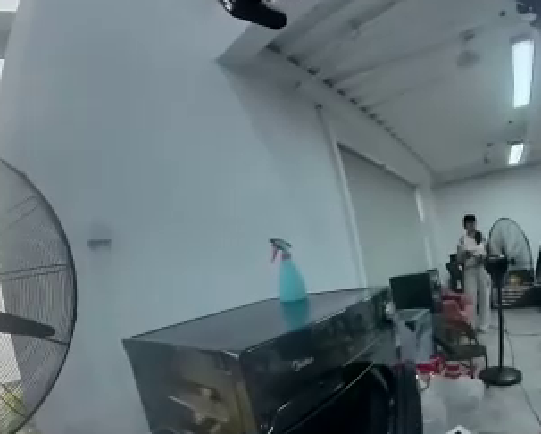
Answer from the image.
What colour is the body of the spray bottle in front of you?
The spray bottle's body is turquoise.

From where this photo was taken, how far away is the machine @ [247, 367] (metres)?
0.30 m

Which is nearer to us in this shot, the spot at pixel [374, 145] or the spot at pixel [209, 136]?
the spot at pixel [209, 136]

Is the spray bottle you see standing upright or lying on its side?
The spray bottle is standing upright.

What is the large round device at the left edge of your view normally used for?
Blowing air to cool people or a room

